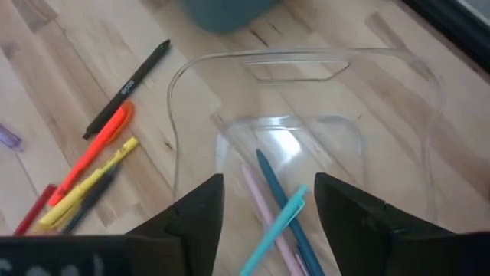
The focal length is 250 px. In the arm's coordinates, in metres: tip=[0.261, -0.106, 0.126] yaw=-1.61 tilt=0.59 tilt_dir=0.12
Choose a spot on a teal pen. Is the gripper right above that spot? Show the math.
Teal pen: pixel (293, 207)
Going straight down, the gripper lands at: (271, 189)
Offset right in the image ≈ 0.021 m
Offset up in the image ≈ -0.017 m
Image right, in the arm's axes = (cos(yaw), sin(yaw)) = (cos(-1.61), sin(-1.61)) = (-0.039, -0.999)
Image up, in the arm's axes = (-sin(yaw), cos(yaw)) = (0.999, -0.039)
Move = offset right × image right + offset up × image up = 0.021 × (-0.039, -0.999) + (-0.017) × (0.999, -0.039) = (-0.018, -0.020) m
Target = tip + move = (0.261, -0.106) + (-0.018, -0.020) = (0.243, -0.126) m
Length of the move = √((-0.018)² + (-0.020)²) = 0.027 m
Lined up (within 0.02 m)? 0.027 ≥ 0.02, so no
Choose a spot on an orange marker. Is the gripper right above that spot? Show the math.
Orange marker: pixel (119, 119)
Going straight down, the gripper lands at: (271, 189)
Offset right in the image ≈ -0.162 m
Offset up in the image ≈ 0.074 m
Image right, in the arm's axes = (cos(yaw), sin(yaw)) = (cos(-1.61), sin(-1.61)) = (-0.039, -0.999)
Image up, in the arm's axes = (-sin(yaw), cos(yaw)) = (0.999, -0.039)
Move = offset right × image right + offset up × image up = -0.162 × (-0.039, -0.999) + 0.074 × (0.999, -0.039) = (0.080, 0.159) m
Target = tip + move = (0.261, -0.106) + (0.080, 0.159) = (0.341, 0.053) m
Length of the move = √(0.080² + 0.159²) = 0.178 m
Lined up (within 0.02 m)? 0.178 ≥ 0.02, so no
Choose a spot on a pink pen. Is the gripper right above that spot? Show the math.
Pink pen: pixel (293, 264)
Going straight down, the gripper lands at: (271, 189)
Offset right in the image ≈ 0.020 m
Offset up in the image ≈ -0.069 m
Image right, in the arm's axes = (cos(yaw), sin(yaw)) = (cos(-1.61), sin(-1.61)) = (-0.039, -0.999)
Image up, in the arm's axes = (-sin(yaw), cos(yaw)) = (0.999, -0.039)
Move = offset right × image right + offset up × image up = 0.020 × (-0.039, -0.999) + (-0.069) × (0.999, -0.039) = (-0.070, -0.017) m
Target = tip + move = (0.261, -0.106) + (-0.070, -0.017) = (0.191, -0.123) m
Length of the move = √((-0.070)² + (-0.017)²) = 0.072 m
Lined up (within 0.02 m)? 0.072 ≥ 0.02, so no
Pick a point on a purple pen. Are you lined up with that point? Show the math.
Purple pen: pixel (9, 139)
Going straight down, the gripper lands at: (271, 189)
Offset right in the image ≈ -0.299 m
Offset up in the image ≈ 0.056 m
Image right, in the arm's axes = (cos(yaw), sin(yaw)) = (cos(-1.61), sin(-1.61)) = (-0.039, -0.999)
Image up, in the arm's axes = (-sin(yaw), cos(yaw)) = (0.999, -0.039)
Move = offset right × image right + offset up × image up = -0.299 × (-0.039, -0.999) + 0.056 × (0.999, -0.039) = (0.068, 0.297) m
Target = tip + move = (0.261, -0.106) + (0.068, 0.297) = (0.329, 0.191) m
Length of the move = √(0.068² + 0.297²) = 0.305 m
Lined up (within 0.02 m)? 0.305 ≥ 0.02, so no
